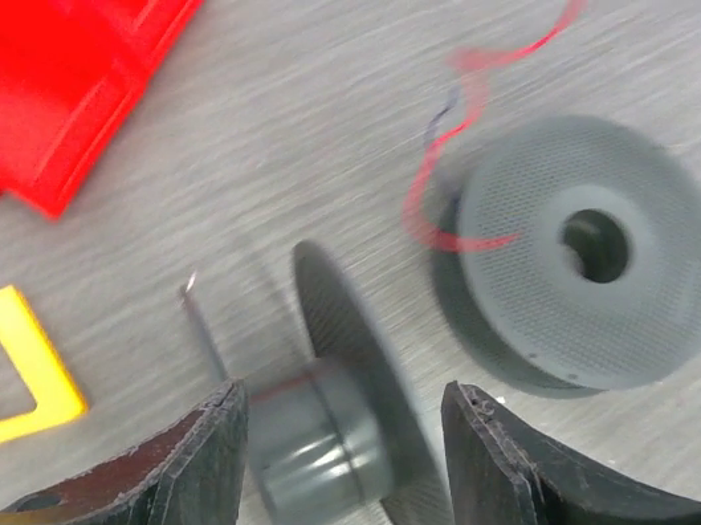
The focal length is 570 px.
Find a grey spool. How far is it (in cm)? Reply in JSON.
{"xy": [582, 308], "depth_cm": 37.9}
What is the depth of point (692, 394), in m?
0.453
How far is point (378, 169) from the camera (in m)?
0.451
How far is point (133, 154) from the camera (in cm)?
42.0
